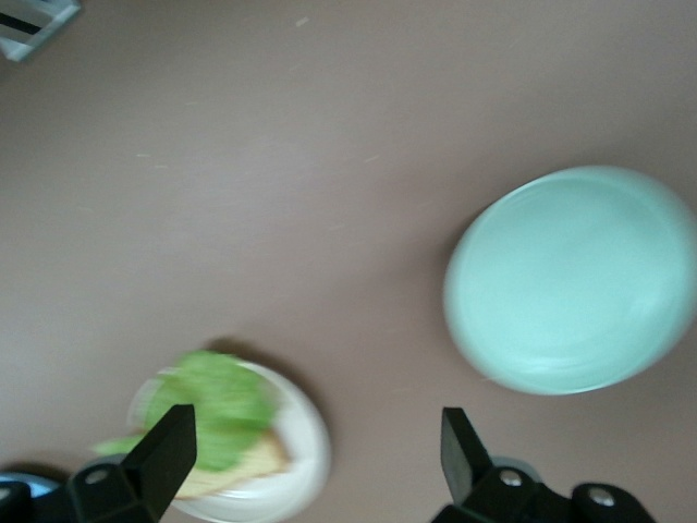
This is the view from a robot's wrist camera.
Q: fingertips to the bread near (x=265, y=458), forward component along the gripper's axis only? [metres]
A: Still 0.255 metres.
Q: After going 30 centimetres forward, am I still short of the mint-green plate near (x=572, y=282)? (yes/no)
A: No.
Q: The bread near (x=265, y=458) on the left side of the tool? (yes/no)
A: Yes.
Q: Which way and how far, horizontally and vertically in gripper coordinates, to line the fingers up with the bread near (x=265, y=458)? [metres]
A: Go 0.076 metres left and 0.174 metres down.
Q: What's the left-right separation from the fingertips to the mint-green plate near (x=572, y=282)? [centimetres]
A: About 21.0 centimetres right, I think.
